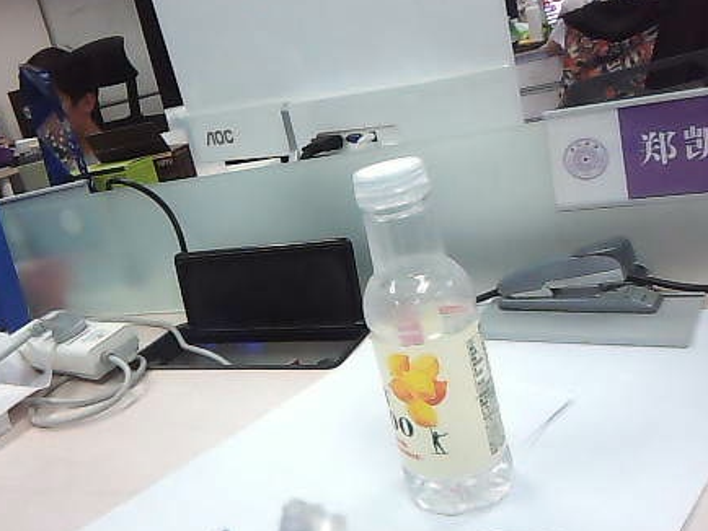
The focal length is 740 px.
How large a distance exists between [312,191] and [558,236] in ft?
0.819

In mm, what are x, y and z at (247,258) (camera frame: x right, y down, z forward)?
(-113, -8, 783)

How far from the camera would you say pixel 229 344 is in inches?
30.22

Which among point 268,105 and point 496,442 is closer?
point 496,442

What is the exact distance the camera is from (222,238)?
2.728ft

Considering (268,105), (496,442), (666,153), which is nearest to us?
(496,442)

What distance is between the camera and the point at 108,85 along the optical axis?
88.78 inches

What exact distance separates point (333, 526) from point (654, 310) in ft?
1.087

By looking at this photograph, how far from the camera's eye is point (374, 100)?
86.1 centimetres

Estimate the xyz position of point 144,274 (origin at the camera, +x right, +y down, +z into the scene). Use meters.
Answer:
(-0.259, 0.011, 0.909)

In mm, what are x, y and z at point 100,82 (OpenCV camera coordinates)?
(-769, -557, 2220)

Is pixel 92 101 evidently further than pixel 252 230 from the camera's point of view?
Yes

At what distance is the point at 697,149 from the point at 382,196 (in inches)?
13.37

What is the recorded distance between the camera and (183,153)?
1.203 metres

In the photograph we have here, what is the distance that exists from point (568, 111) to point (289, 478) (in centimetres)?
37.7

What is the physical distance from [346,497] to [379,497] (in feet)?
0.071

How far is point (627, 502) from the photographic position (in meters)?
0.409

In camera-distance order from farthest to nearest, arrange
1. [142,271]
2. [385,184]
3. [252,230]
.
[142,271] > [252,230] > [385,184]

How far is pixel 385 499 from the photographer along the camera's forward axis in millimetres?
459

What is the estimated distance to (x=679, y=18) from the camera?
1.415m

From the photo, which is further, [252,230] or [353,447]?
[252,230]

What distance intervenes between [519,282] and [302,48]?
425 millimetres

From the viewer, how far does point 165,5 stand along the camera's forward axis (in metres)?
1.027
